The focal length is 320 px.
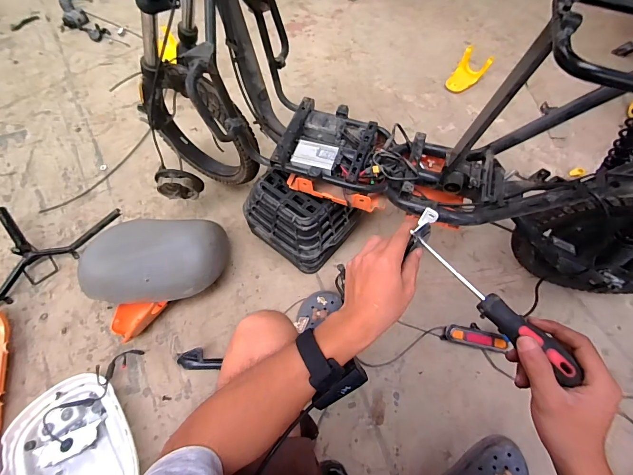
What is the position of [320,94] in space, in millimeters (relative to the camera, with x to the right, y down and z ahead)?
(16, -570, 1253)

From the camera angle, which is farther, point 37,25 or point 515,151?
point 37,25

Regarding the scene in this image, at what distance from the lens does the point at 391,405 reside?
2.512 ft

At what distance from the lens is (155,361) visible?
0.81 meters

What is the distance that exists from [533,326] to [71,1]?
88.15 inches

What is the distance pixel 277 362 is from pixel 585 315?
96.2cm

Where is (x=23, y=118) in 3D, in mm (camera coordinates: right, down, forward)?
(-1152, -469, 1241)

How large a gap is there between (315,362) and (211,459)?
129 mm

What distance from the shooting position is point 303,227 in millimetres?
748

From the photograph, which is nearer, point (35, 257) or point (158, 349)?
point (158, 349)

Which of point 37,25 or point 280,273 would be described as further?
point 37,25

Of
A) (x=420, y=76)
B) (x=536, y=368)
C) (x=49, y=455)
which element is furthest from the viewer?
(x=420, y=76)

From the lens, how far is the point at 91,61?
1.40m

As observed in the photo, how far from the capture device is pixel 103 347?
32.99 inches

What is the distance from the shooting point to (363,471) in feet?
2.33

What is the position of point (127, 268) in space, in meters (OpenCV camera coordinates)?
(-0.456, 0.075, 0.759)

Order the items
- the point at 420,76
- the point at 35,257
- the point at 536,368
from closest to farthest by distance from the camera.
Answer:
the point at 536,368 → the point at 35,257 → the point at 420,76

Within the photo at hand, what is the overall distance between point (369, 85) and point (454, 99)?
0.34 m

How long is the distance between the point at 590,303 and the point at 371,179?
2.437 ft

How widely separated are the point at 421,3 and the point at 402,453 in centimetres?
182.5

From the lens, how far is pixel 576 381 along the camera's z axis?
29.3 cm

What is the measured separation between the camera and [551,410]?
28.8 cm

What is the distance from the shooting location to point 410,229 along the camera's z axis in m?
0.38
